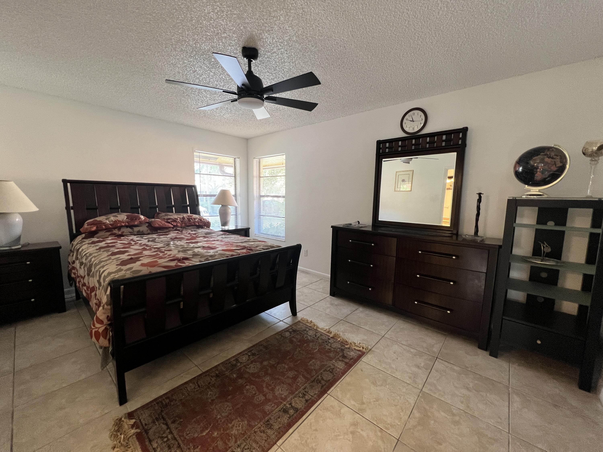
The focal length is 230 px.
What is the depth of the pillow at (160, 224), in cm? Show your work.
Opposite edges: (148, 219), (172, 227)
Actual size ≈ 37.7 cm
Size in the image = √((172 - 148)² + (227 - 219)²) = 25 px
Depth = focal length · actual size / size in the image = 230 · 37.7 / 25 = 346.8 cm
